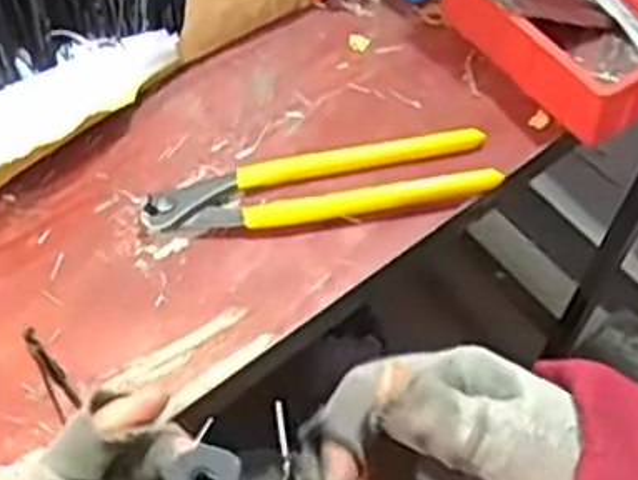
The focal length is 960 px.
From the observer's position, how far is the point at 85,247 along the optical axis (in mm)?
533

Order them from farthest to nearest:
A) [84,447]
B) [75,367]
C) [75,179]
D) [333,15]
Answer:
[333,15], [75,179], [75,367], [84,447]

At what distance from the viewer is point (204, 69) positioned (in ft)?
1.95

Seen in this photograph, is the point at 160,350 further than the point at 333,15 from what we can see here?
No

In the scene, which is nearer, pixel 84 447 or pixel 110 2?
pixel 84 447

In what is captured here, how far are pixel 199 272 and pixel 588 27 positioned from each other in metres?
0.28

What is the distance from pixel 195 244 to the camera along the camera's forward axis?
53.2 centimetres

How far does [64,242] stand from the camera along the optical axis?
0.54 metres

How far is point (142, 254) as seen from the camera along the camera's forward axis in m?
0.53

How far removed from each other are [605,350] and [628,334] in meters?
0.04

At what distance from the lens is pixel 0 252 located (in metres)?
0.53

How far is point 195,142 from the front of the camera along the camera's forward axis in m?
0.57

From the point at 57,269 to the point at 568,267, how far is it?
0.87 m

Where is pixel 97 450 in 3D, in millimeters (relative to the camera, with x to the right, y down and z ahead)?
(-69, 65, 296)

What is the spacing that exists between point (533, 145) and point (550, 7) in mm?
81

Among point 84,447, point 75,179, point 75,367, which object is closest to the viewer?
point 84,447

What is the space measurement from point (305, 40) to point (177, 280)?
0.607 ft

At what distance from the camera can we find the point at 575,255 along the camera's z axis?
4.083ft

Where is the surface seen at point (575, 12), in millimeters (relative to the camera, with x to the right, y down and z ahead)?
(152, -135, 577)

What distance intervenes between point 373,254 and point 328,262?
25 millimetres

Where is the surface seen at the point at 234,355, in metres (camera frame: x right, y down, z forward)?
(-0.044, 0.060, 0.500)

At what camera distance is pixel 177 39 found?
573 millimetres
